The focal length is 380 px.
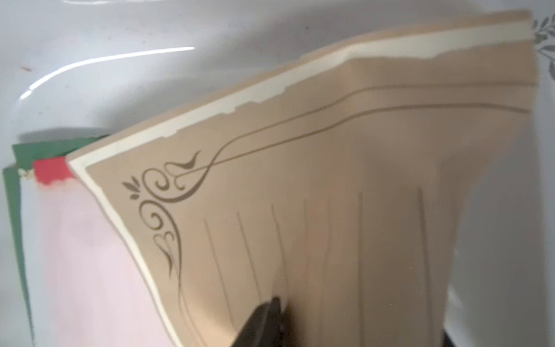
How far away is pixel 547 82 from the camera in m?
0.13

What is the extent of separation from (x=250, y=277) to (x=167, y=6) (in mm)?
85

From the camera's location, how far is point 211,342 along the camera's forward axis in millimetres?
127

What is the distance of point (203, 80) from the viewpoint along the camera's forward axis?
131 mm

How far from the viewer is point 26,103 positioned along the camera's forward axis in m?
0.14

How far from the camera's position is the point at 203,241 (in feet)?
0.38

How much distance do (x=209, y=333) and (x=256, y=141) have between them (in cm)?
6.1

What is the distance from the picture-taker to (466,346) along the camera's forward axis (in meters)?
0.15

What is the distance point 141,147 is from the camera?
4.57 inches

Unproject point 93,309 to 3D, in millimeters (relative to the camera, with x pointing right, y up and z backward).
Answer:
(-56, -38, -142)

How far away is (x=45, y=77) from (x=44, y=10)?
2.0 centimetres

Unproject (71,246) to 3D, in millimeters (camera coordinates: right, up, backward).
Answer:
(-63, -20, -139)

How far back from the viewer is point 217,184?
107mm

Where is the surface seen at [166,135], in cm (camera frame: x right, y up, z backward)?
(-2.9, 1.1, -11.1)

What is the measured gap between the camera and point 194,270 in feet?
0.40
